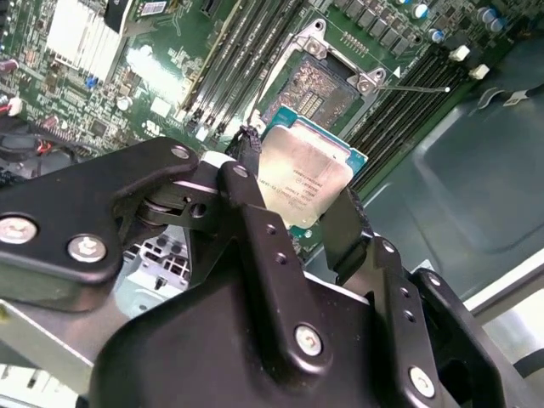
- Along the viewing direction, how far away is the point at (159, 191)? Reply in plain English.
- The point at (159, 191) sits 4.0 inches from the camera.
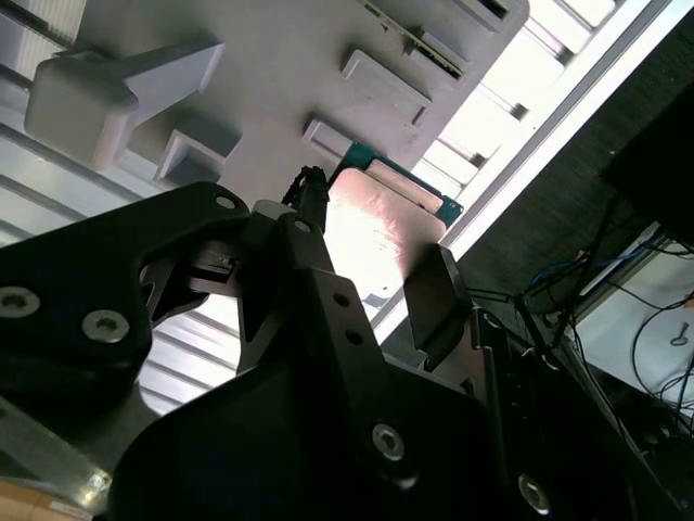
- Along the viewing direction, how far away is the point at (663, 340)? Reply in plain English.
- The point at (663, 340) sits 51.6 inches from the camera.
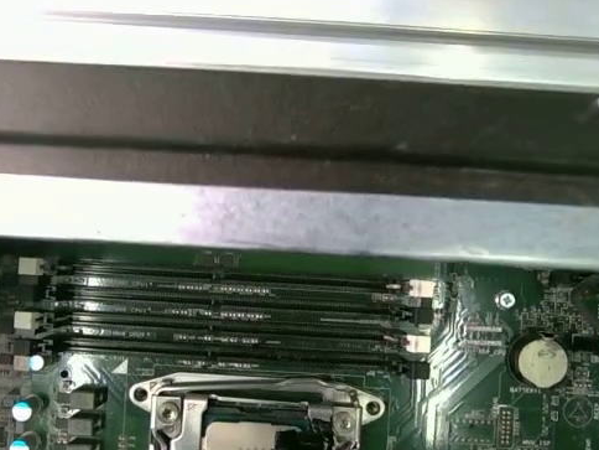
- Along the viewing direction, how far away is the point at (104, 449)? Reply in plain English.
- The point at (104, 449) sits 7.4 inches from the camera.
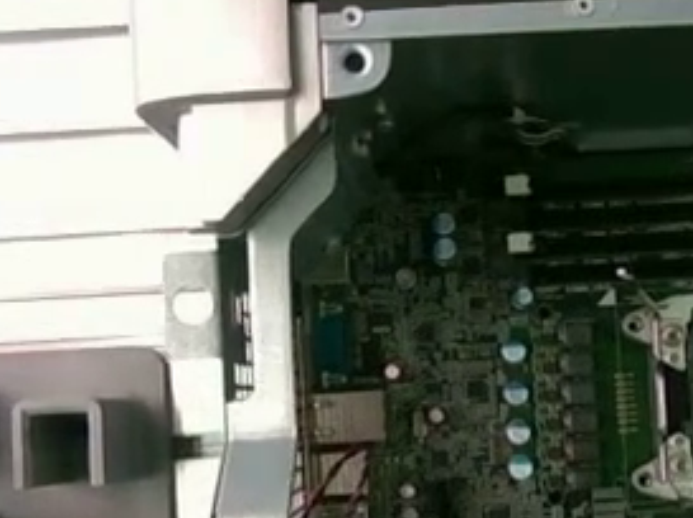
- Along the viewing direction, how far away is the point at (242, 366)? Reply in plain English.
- The point at (242, 366) sits 9.2 inches from the camera.
